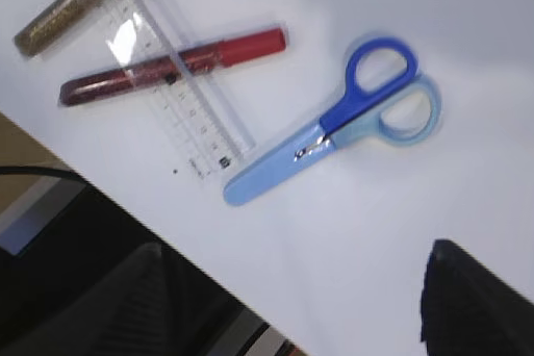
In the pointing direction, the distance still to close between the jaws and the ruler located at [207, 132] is 15.7 centimetres.
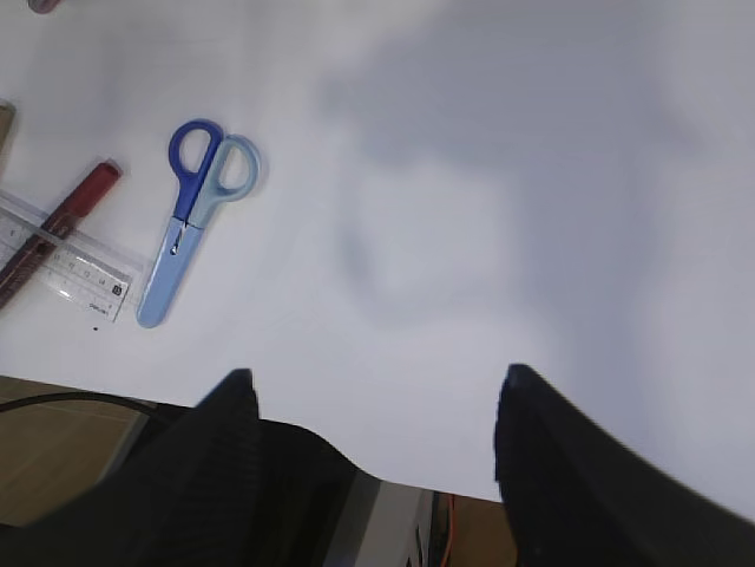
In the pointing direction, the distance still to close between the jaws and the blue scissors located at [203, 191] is 20.8 centimetres.
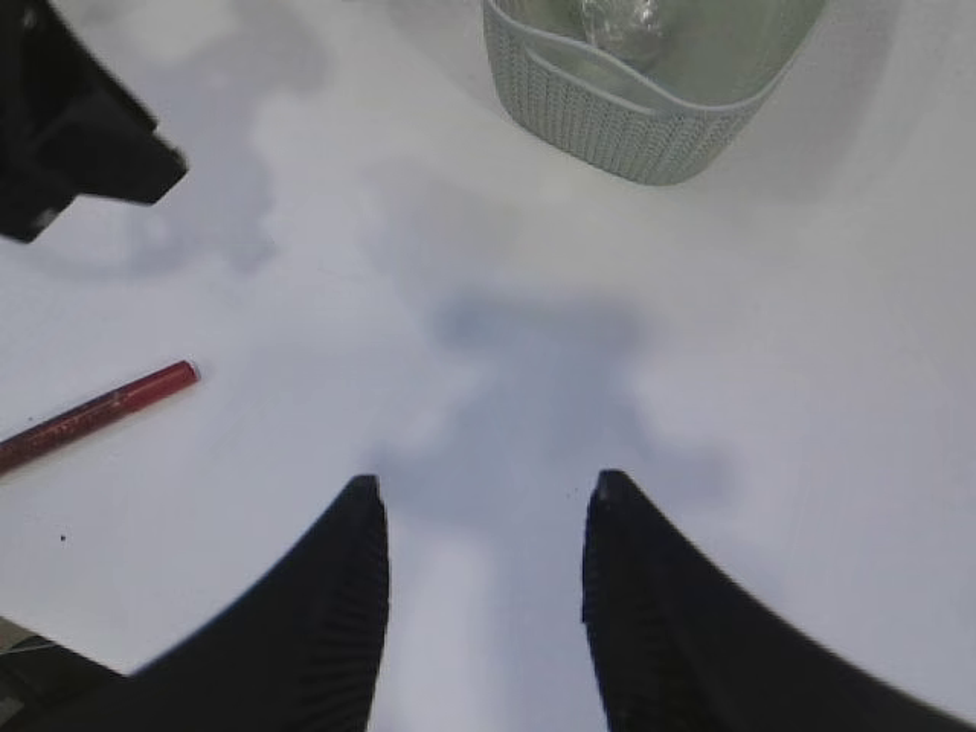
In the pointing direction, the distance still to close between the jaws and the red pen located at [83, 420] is 21.2 centimetres.
